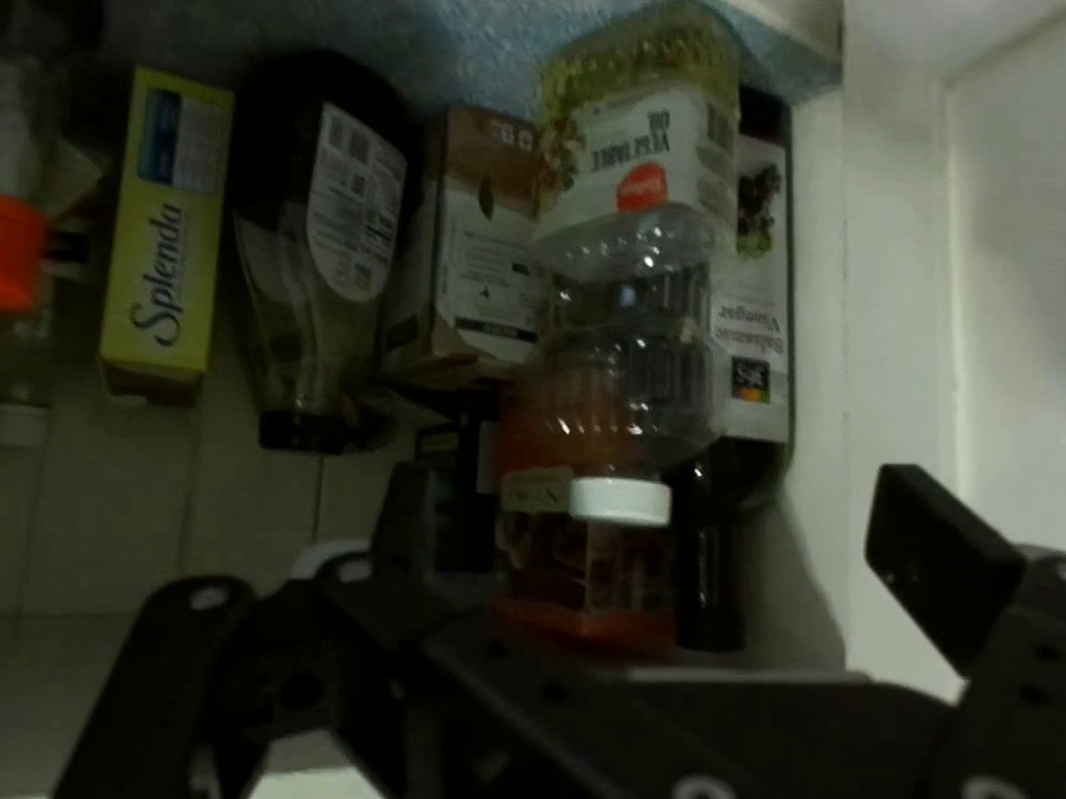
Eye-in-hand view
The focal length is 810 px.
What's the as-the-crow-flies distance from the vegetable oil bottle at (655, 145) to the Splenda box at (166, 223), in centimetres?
23.5
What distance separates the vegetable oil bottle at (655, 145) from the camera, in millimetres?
316
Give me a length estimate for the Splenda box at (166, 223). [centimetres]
16.3
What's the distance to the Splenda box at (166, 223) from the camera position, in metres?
0.394
